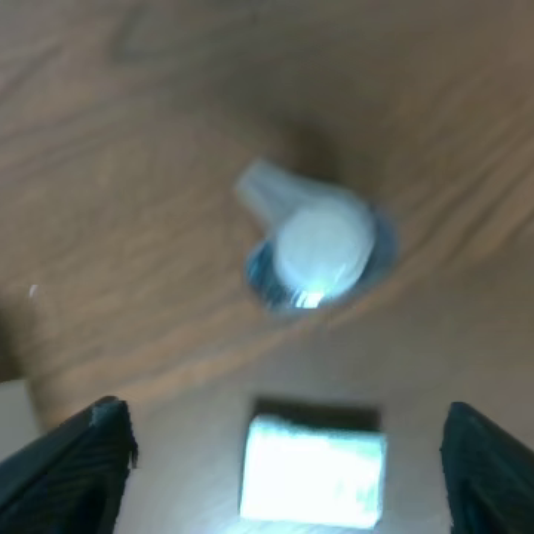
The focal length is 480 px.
Query: How far ahead of the fingertips, along the approach axis, is the soap bar, in inches? Format: JSON
Result: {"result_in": 5.8}
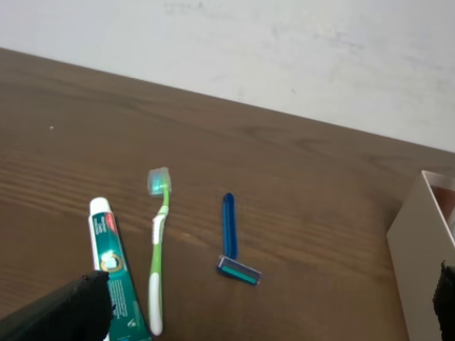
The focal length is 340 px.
Query: How far ahead of the fingertips, along the approach axis, is the green toothbrush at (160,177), in inches? Format: JSON
Result: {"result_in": 10.1}
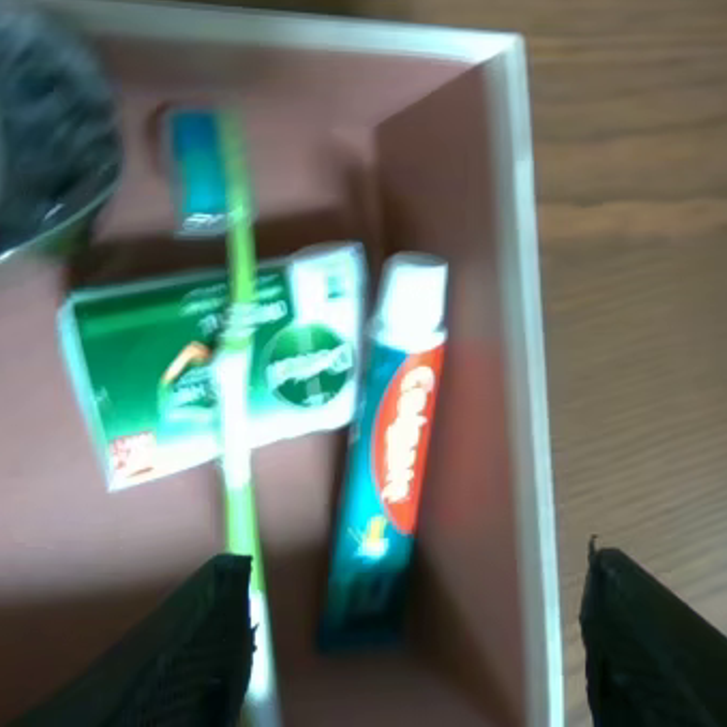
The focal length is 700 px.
Query: How far ahead of the fingertips, along the approach axis, is the Colgate toothpaste tube, in inches? Format: JSON
Result: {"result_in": 4.3}
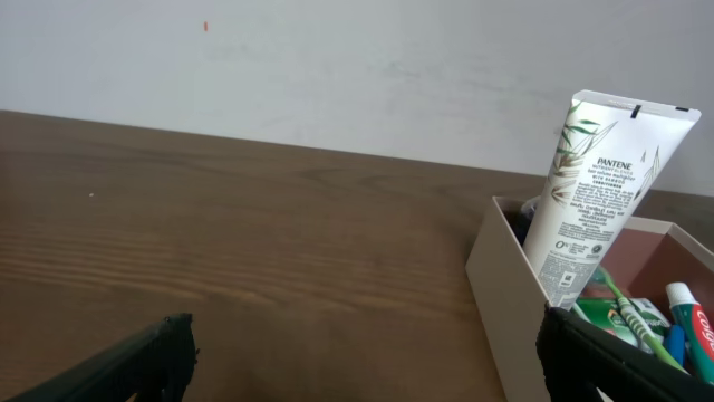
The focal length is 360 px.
Query: How far ahead of the fingertips, along the approach axis, is the green toothbrush, in inches? Format: JSON
Result: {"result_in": 5.5}
